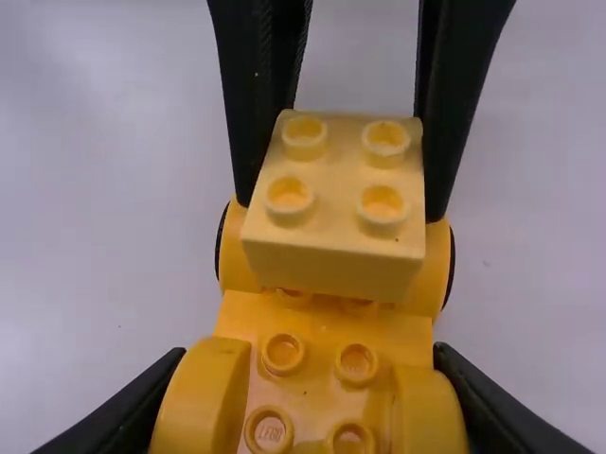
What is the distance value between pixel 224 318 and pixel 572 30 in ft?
0.776

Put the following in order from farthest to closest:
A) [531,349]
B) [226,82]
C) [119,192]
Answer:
[119,192], [531,349], [226,82]

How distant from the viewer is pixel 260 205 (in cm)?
7.3

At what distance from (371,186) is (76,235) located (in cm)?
12.7

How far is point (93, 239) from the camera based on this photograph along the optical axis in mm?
144

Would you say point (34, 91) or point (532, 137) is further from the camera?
point (34, 91)

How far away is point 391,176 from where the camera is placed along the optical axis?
7.4cm

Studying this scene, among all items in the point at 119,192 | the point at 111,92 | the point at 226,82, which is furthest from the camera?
the point at 111,92

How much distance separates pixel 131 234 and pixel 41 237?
3.6 cm

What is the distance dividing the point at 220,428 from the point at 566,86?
0.686ft

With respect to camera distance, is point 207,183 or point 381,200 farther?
point 207,183

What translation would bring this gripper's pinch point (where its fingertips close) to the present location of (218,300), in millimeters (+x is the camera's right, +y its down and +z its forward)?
(-31, -11, 35)

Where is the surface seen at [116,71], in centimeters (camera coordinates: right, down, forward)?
(-10.1, -8.6, 19.8)

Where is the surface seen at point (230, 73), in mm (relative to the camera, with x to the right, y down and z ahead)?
(-14, -30, 70)

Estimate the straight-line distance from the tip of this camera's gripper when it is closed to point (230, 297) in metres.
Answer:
0.027

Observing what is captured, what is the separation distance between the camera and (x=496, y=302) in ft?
0.402

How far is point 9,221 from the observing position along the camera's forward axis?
0.486ft

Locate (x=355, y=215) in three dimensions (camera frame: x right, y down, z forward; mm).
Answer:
(10, -3, 70)

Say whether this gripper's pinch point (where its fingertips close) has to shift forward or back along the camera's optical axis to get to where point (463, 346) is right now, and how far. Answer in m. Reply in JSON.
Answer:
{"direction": "forward", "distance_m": 0.021}

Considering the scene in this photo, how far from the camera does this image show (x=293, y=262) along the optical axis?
7.5cm

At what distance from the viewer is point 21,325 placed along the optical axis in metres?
0.126

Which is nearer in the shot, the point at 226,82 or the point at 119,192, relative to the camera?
the point at 226,82

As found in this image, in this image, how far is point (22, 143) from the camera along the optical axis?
0.171 metres

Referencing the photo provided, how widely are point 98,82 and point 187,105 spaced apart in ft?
0.178

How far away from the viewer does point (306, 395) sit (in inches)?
3.21

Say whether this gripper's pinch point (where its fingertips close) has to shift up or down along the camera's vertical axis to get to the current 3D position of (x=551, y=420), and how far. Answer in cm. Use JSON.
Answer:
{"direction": "down", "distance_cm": 1.9}

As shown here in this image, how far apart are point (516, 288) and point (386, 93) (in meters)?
0.104
